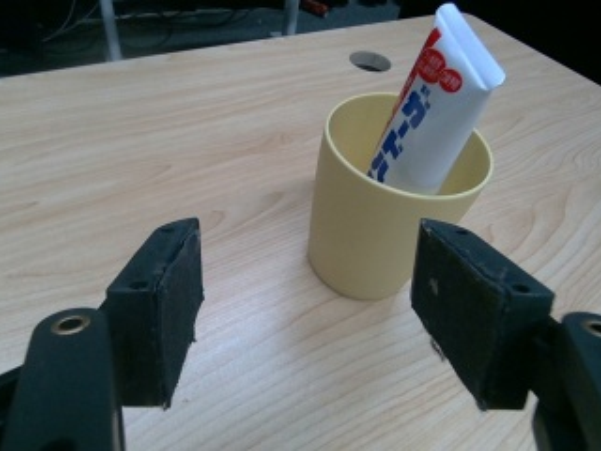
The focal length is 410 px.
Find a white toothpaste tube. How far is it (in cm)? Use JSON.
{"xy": [432, 104], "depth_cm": 16.2}
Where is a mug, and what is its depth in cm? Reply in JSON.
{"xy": [378, 217], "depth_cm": 19.5}
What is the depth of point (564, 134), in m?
0.414
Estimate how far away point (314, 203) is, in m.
0.239
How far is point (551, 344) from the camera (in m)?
0.067
